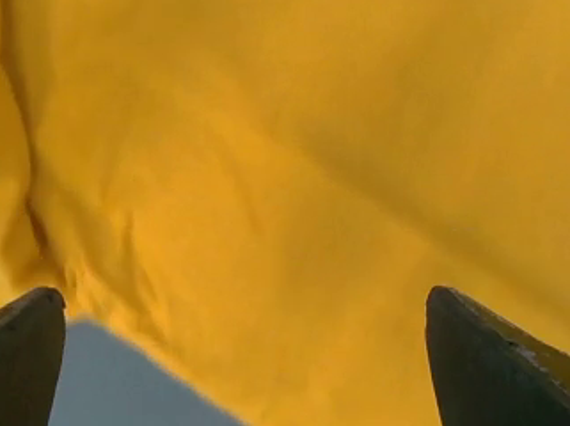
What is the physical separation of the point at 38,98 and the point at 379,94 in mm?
132

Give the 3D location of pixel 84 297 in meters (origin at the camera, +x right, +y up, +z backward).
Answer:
(-0.077, -0.032, -0.265)

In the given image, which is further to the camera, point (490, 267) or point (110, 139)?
point (110, 139)

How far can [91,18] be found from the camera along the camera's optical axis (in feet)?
0.851

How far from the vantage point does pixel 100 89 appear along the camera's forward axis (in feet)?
0.860

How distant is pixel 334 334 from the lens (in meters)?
0.254

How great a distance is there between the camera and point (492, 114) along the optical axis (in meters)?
0.232

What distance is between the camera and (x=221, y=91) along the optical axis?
0.252 meters

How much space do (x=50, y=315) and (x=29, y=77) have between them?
6.27 inches

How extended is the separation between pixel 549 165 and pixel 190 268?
0.433 feet

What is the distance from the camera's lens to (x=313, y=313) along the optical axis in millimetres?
255

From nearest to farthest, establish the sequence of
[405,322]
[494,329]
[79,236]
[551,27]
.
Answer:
[494,329], [551,27], [405,322], [79,236]

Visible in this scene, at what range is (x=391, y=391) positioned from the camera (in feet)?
0.825

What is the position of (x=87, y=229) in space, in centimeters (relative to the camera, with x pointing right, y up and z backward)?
(-7.7, -0.7, -26.8)

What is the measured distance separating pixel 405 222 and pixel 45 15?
0.157 m

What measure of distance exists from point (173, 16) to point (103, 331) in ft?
0.416

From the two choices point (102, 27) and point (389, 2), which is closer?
point (389, 2)

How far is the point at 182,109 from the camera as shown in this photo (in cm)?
25.6

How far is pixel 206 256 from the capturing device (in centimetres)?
26.1

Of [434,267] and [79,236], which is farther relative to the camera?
[79,236]

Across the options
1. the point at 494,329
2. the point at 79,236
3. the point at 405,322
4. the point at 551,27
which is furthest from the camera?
the point at 79,236

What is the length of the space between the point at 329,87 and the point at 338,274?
0.217 ft

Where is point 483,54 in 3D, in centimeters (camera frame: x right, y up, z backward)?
(6.5, 5.2, -23.0)
